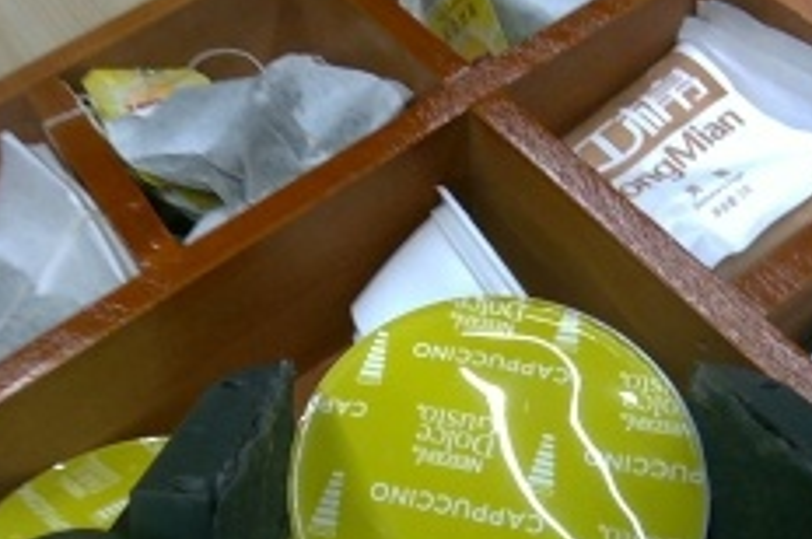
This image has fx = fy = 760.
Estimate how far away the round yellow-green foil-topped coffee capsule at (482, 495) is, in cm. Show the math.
Physical size: about 4.5 cm
Opposite edges: (292, 495), (705, 495)
Apparent size = 705 - 292 = 413 px
Depth = focal length * physical size / apparent size = 760 * 4.5 / 413 = 8.3 cm
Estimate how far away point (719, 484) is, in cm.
8.5
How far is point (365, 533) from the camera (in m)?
0.08
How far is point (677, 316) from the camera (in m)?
0.12
